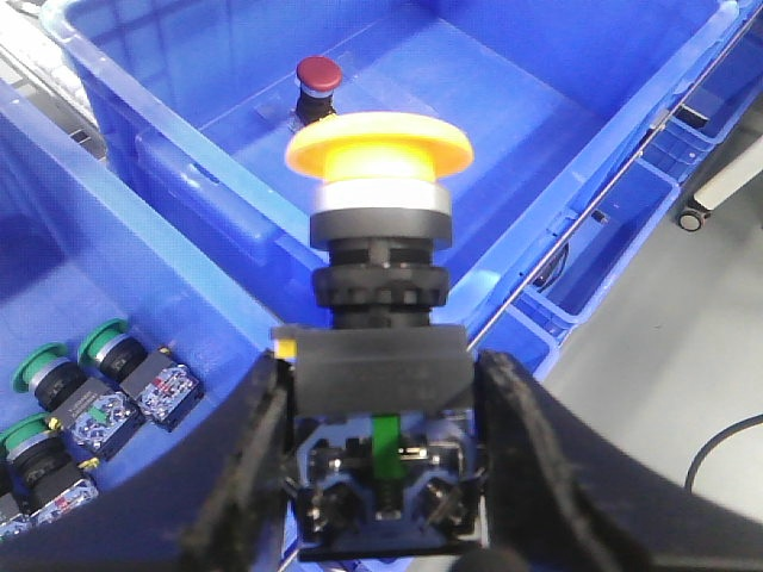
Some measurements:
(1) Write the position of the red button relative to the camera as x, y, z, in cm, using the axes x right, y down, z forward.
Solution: (-5.4, -15.8, 49.5)
